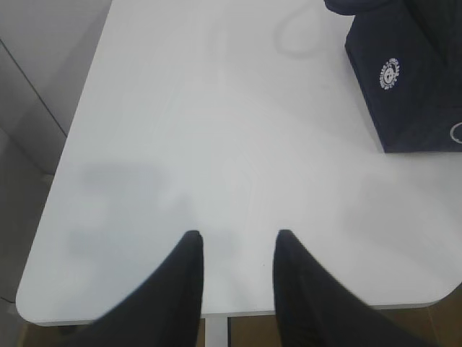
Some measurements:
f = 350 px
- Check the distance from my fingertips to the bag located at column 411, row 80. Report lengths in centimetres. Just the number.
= 33.0
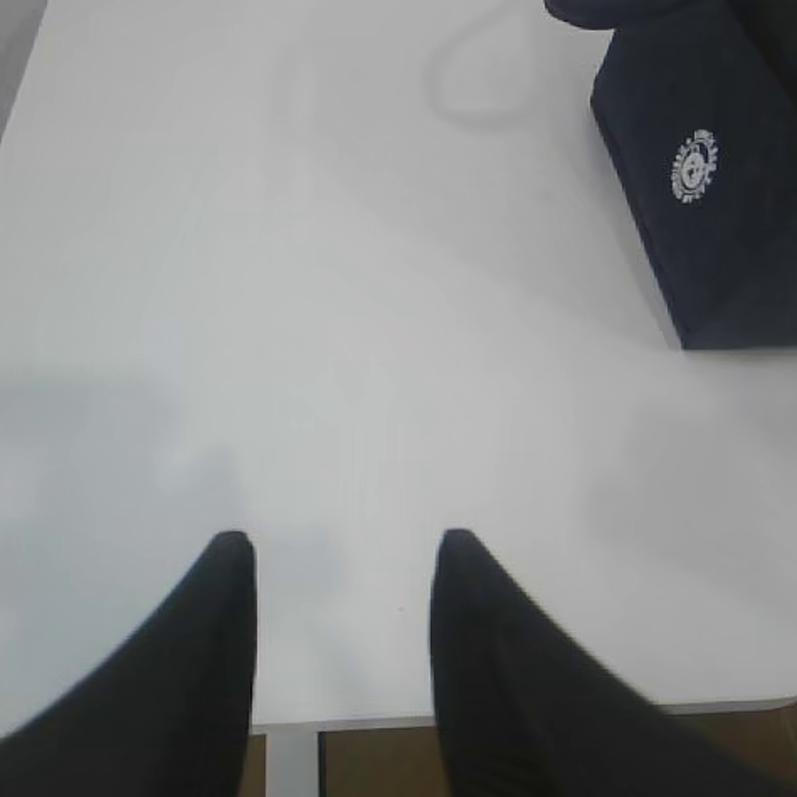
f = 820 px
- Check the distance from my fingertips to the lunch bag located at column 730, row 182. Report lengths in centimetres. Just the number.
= 33.9
